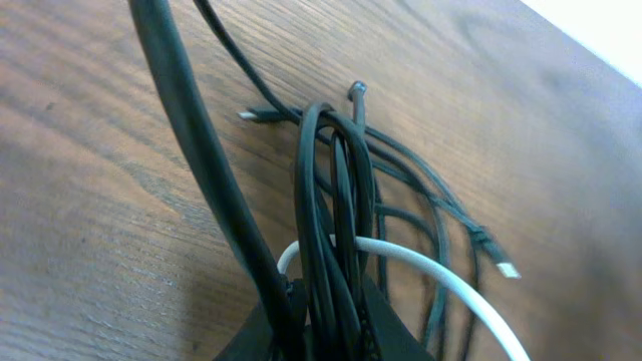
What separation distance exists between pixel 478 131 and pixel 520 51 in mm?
136

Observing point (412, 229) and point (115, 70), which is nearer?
point (115, 70)

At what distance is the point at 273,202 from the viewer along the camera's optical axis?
0.546 feet

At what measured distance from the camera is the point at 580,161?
29.5 cm

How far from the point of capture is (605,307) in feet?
0.79

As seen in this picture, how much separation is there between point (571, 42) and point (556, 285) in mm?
303

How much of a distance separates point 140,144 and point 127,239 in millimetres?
44

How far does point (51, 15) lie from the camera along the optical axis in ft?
0.51

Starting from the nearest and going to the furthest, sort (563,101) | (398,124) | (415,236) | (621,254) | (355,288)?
(355,288) → (415,236) → (398,124) → (621,254) → (563,101)

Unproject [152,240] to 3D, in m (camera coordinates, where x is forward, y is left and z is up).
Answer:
(0.139, 0.074, -0.025)

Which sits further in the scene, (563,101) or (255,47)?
(563,101)

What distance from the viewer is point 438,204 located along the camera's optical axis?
0.21 metres

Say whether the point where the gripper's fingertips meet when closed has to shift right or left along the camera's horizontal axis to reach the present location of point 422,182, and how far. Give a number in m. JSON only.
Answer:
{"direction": "right", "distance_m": 0.064}

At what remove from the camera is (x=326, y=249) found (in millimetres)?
77

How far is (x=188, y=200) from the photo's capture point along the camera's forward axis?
15.1 cm

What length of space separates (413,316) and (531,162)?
174 mm

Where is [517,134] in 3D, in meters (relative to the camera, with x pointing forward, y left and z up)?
(0.270, -0.161, 0.039)

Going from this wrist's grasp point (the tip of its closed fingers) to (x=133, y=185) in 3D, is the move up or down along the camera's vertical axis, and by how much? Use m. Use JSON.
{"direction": "up", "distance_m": 0.032}

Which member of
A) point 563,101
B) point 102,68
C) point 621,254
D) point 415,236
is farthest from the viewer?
point 563,101

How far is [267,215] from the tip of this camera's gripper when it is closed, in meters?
0.07

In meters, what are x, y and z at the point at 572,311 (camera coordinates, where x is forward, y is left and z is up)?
(0.225, -0.173, -0.091)

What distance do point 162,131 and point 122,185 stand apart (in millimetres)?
31

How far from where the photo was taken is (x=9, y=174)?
5.02 inches

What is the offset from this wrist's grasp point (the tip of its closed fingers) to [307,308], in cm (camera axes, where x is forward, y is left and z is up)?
(-2.2, 0.3, 0.5)

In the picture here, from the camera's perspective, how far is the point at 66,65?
14.9 centimetres

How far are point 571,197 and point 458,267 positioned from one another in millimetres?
149

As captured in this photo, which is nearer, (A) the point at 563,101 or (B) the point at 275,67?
(B) the point at 275,67
